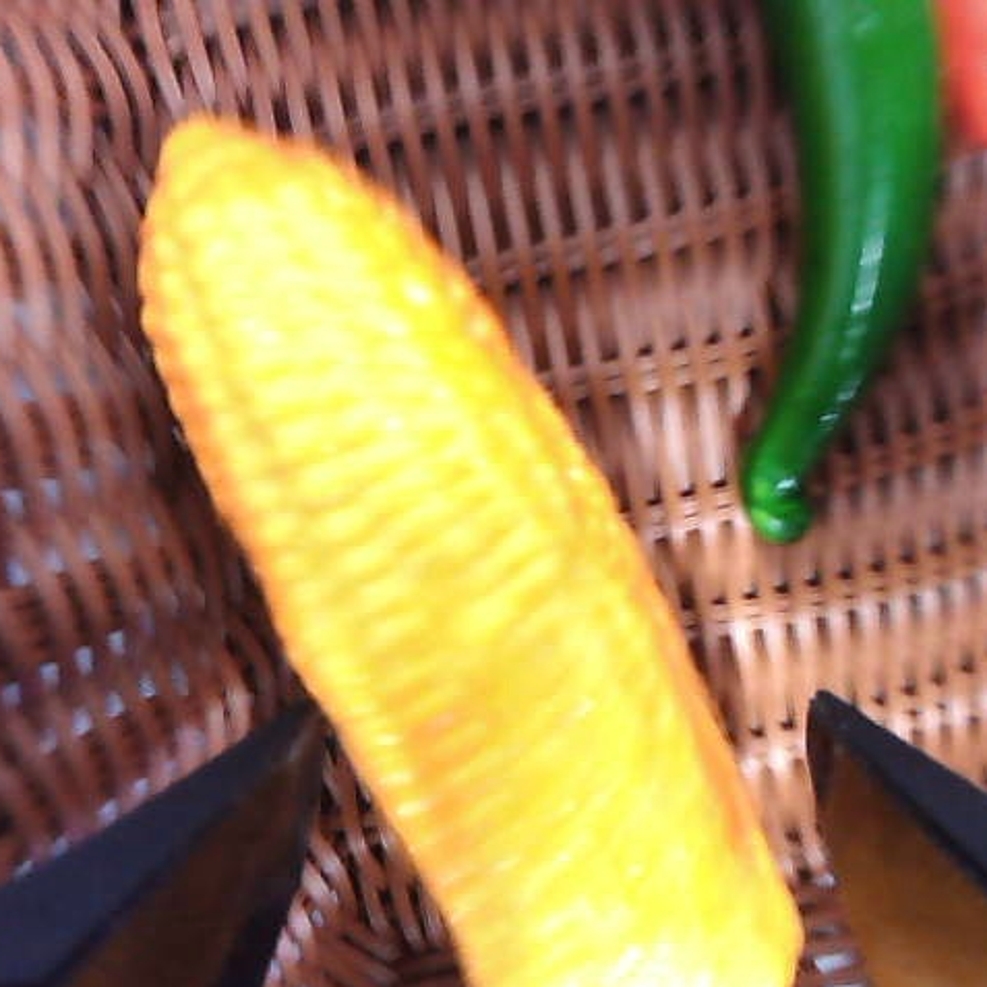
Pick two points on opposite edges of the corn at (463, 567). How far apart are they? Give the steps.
Actual size ≈ 4.6 cm
Edges: (289, 655), (611, 494)
Size in the image = √((611 − 289)² + (655 − 494)²) = 360 px
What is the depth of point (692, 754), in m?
0.118
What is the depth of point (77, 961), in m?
0.072
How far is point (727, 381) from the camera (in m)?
0.152
